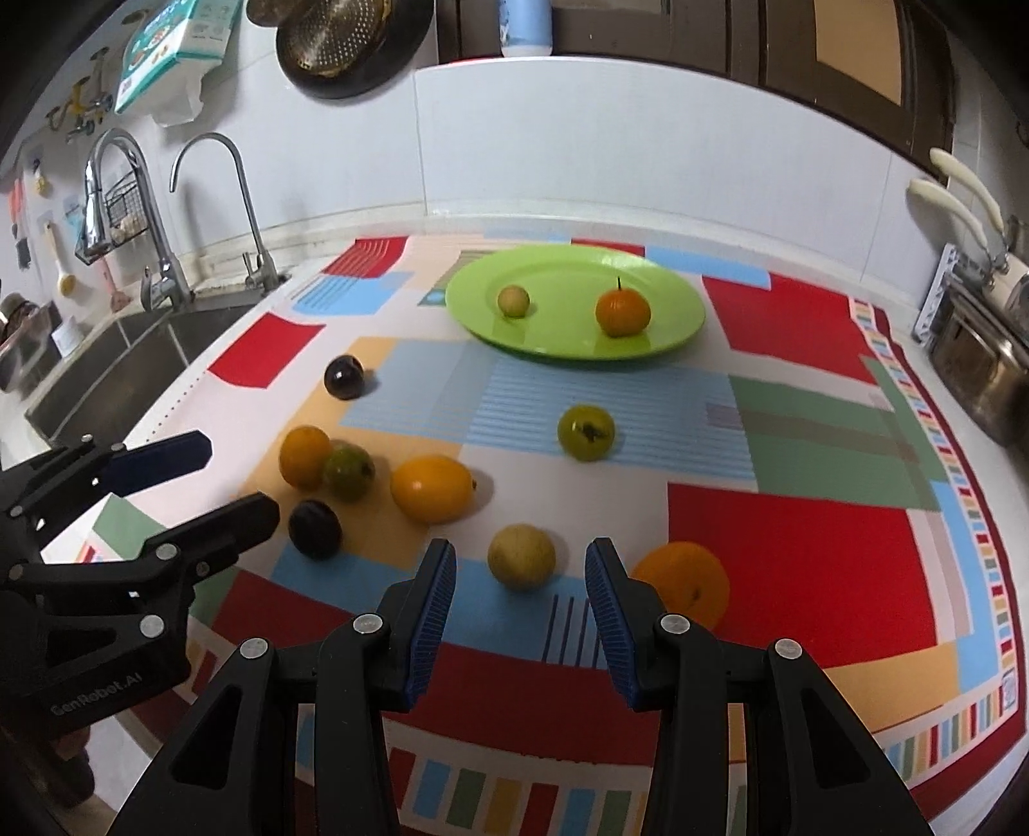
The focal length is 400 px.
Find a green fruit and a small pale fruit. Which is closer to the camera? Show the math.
Green fruit: at (584, 427), depth ≈ 19.3 cm
Small pale fruit: at (523, 558), depth ≈ 14.8 cm
Depths: 14.8 < 19.3
Answer: small pale fruit
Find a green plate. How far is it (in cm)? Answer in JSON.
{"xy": [566, 280], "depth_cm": 35.4}
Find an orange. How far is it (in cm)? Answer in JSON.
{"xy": [687, 576], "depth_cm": 12.5}
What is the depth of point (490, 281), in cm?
33.9
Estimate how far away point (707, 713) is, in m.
0.049
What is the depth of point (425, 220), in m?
0.432
